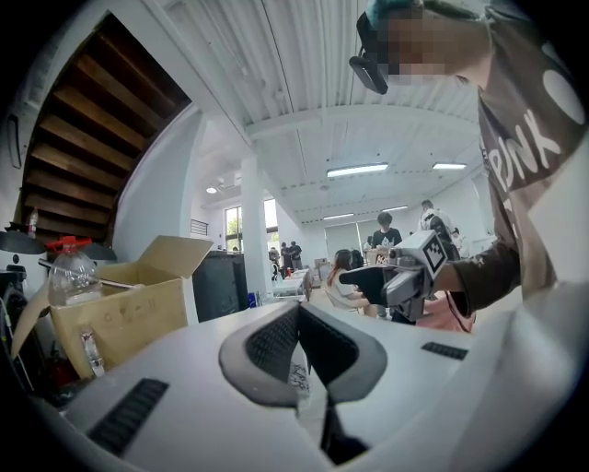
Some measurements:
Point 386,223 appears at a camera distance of 1.9 metres.
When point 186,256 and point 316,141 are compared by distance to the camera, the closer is point 186,256.
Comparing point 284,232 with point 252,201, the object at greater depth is point 284,232.
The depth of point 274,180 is 2.8 metres.
